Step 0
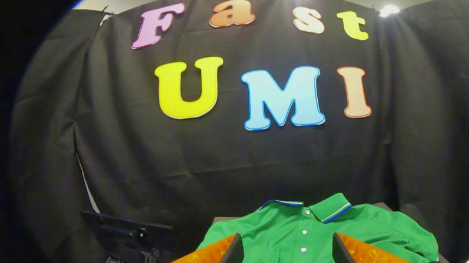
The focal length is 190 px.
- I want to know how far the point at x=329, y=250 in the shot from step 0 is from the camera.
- It's 199 mm away.
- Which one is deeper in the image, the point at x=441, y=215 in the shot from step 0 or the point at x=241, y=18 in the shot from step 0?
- The point at x=241, y=18 in the shot from step 0 is further away.
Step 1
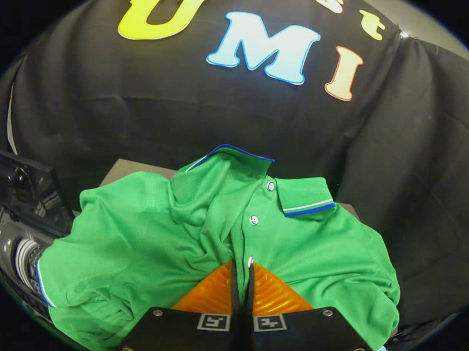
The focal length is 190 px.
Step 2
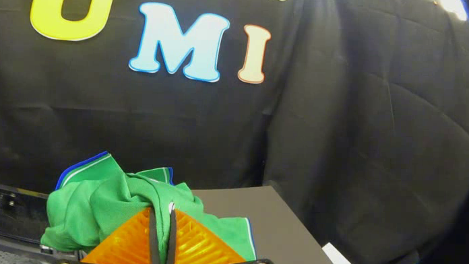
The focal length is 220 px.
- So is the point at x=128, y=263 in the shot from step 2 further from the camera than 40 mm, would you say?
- yep
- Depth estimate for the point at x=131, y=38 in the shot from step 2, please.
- 655 mm or so.
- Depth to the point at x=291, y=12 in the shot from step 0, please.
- The point at x=291, y=12 in the shot from step 0 sits about 848 mm away.
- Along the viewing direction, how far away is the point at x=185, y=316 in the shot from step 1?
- Roughly 59 mm from the viewpoint.
